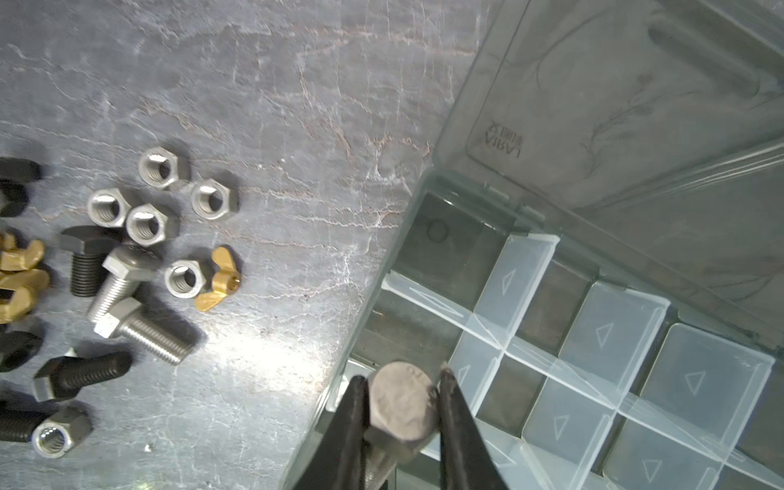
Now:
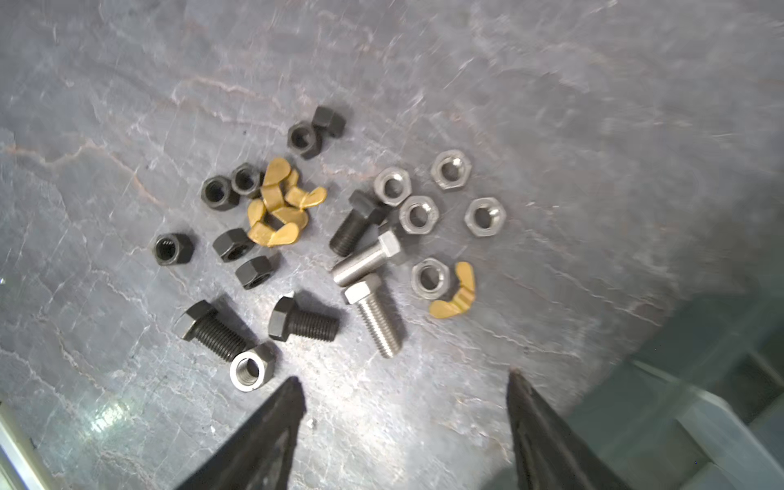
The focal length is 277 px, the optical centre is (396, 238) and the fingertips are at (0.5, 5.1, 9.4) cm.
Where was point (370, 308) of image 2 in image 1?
[135, 331]
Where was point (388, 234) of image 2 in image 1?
[111, 260]
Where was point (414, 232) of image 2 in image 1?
[150, 243]
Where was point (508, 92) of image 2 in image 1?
[194, 62]
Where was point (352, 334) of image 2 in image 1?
[148, 357]
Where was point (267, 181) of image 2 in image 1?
out of view
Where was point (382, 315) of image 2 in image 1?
[156, 330]
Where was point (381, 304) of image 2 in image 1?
[154, 322]
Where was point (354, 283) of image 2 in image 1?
[101, 318]
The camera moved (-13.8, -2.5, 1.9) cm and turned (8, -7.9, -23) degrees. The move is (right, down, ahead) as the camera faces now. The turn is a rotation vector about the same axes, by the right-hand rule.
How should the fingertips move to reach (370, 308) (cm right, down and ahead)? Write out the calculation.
Match in image 1: (135, 331)
Lens distortion: small
With the camera's turn undone = (135, 331) rotated by (-8, 7.9, 23) degrees = (172, 266)
Parallax in x = 172 - 370 = -198 px
Pixels from centre = 172 - 396 = -224 px
Depth = (focal length * move right - pixels from centre * move ahead) / parallax = (277 * (-13.8) - (-224) * 1.9) / (-198) = (-3822.6 - (-425.6)) / (-198) = -3397 / (-198) = 17.2 cm
Right of the camera: about -1.7 cm
Down from the camera: about 4.0 cm
From the fingertips = (right, down, depth) - fingertips = (-1.7, 4.0, 17.2) - (0.5, 5.1, 9.4) = (-2.2, -1.1, 7.8) cm
Between the fingers? no
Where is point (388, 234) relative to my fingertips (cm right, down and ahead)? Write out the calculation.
Match in image 1: (111, 260)
Lens distortion: small
With the camera's turn undone = (111, 260) rotated by (-8, 7.9, 23) degrees = (186, 200)
Parallax in x = 186 - 388 = -202 px
Pixels from centre = 186 - 396 = -210 px
Depth = (focal length * move right - pixels from centre * move ahead) / parallax = (277 * (-13.8) - (-210) * 1.9) / (-202) = (-3822.6 - (-399)) / (-202) = -3423.6 / (-202) = 16.9 cm
Right of the camera = (x - centre x) * depth / focal length = (388 - 396) * 16.9 / 277 = -0.5 cm
Down from the camera = (y - centre y) * depth / focal length = (234 - 238) * 16.9 / 277 = -0.2 cm
From the fingertips = (right, down, depth) - fingertips = (-0.5, -0.2, 16.9) - (0.5, 5.1, 9.4) = (-1.0, -5.3, 7.5) cm
Between the fingers? no
